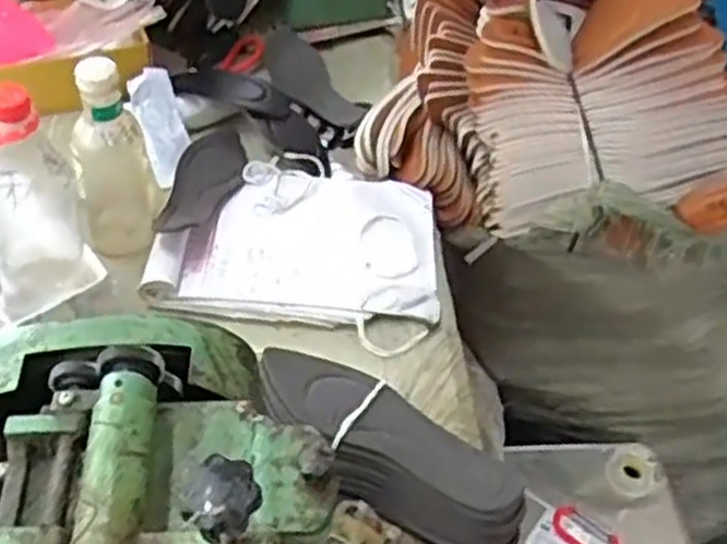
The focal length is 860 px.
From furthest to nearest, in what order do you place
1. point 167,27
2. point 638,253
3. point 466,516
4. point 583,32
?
1. point 167,27
2. point 638,253
3. point 583,32
4. point 466,516

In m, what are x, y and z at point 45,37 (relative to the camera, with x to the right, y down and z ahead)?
(-0.419, -0.309, 1.093)

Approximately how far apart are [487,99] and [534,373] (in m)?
0.44

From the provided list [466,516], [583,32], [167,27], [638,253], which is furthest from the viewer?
[167,27]

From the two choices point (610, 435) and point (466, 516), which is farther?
point (610, 435)

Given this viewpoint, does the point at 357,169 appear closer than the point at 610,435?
Yes

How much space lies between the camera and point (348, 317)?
88.0 centimetres

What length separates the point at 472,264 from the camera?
3.530ft

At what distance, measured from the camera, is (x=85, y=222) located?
0.89m

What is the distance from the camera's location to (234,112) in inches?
41.28

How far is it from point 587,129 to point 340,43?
0.46 m

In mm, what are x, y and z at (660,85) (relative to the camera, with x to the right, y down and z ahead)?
(290, -183, 858)

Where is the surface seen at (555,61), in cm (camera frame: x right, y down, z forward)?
(19.4, -21.4, 88.0)

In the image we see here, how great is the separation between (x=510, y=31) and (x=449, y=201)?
0.763 ft

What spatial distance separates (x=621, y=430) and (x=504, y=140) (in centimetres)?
51.3

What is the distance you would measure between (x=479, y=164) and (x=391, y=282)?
219 millimetres

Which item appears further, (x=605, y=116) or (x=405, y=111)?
(x=405, y=111)

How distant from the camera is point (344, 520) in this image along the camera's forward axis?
69.8 centimetres

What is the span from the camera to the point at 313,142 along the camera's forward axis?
41.16 inches

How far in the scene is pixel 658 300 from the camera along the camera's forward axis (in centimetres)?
108.2

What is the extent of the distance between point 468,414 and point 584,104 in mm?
337

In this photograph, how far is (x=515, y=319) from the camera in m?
1.18

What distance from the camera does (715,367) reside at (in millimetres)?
1160
